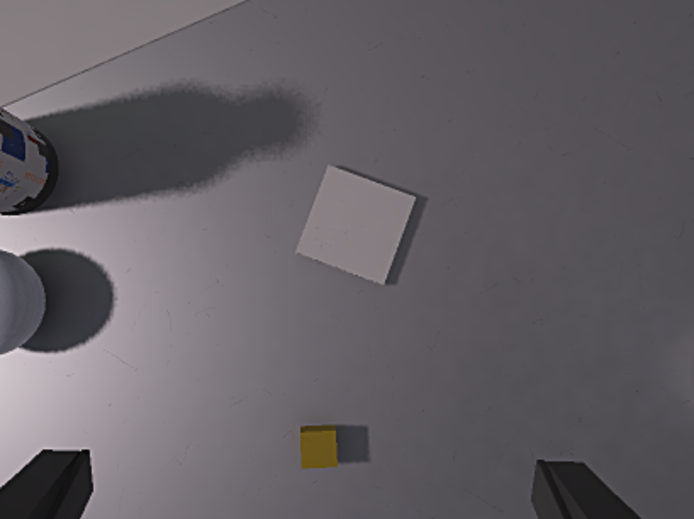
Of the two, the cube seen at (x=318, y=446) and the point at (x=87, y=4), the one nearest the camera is the cube seen at (x=318, y=446).
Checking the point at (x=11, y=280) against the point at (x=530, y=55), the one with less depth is the point at (x=11, y=280).
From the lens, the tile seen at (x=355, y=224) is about 15.9 inches away.
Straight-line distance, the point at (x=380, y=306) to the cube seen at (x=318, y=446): 3.3 inches.
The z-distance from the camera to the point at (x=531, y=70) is 16.6 inches.
